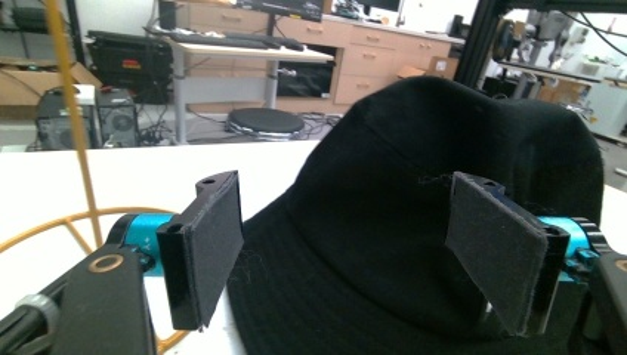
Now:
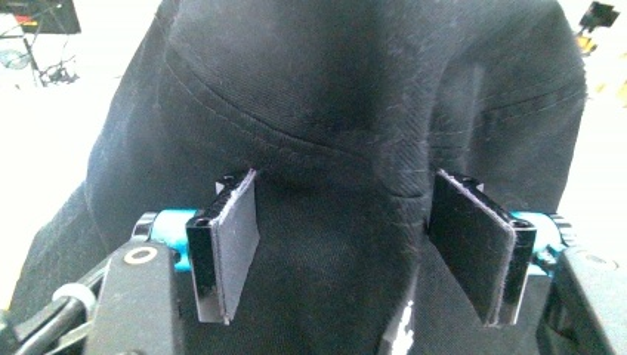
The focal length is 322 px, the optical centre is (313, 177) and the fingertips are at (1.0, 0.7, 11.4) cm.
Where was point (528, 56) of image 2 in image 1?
[561, 142]
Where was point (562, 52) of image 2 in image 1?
[582, 141]
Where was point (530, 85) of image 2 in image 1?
[564, 157]
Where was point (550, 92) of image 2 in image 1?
[577, 162]
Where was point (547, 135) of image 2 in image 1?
[579, 188]
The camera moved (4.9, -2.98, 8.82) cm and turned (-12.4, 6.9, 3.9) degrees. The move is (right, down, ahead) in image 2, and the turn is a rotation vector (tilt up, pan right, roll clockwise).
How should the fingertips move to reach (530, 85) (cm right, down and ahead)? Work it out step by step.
Match in image 1: (564, 157)
Lens distortion: small, but the parallax is too slight for a reliable depth
Estimated depth ~ 11.0 cm
Right of the camera = (x - centre x) * depth / focal length = (530 - 313) * 11.0 / 322 = 7.4 cm
Down from the camera = (y - centre y) * depth / focal length = (85 - 177) * 11.0 / 322 = -3.1 cm
Offset = (right, down, depth) - fingertips = (7.4, -3.1, 11.0) - (1.0, 0.7, 11.4) = (6.4, -3.8, -0.4) cm
Would the fingertips close on that exact spot? no
